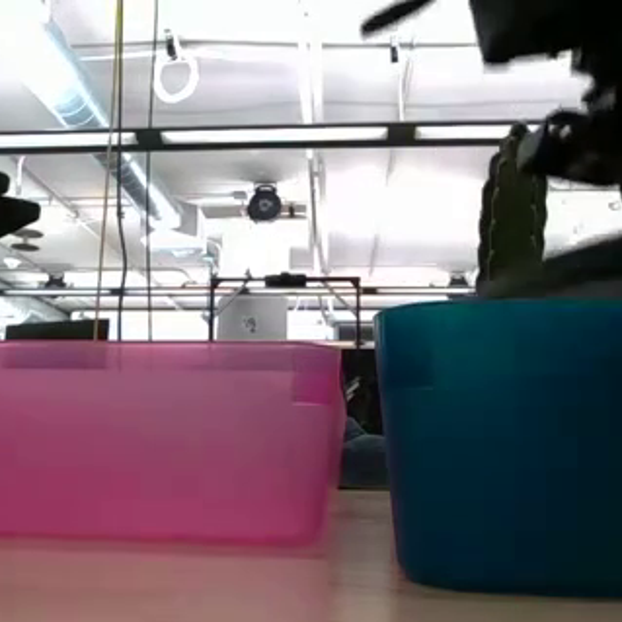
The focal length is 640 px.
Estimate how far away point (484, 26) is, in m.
0.25
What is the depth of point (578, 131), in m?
0.27
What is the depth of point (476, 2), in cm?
25.1
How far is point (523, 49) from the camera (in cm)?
26.0
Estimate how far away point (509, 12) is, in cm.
22.9
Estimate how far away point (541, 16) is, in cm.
23.7
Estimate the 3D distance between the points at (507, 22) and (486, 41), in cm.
1.6
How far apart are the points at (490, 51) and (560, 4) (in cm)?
2.9
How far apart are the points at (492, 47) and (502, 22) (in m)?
0.01
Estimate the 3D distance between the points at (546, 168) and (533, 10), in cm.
11.3
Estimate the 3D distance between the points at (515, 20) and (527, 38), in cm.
1.8
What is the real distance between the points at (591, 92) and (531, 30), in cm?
4.5
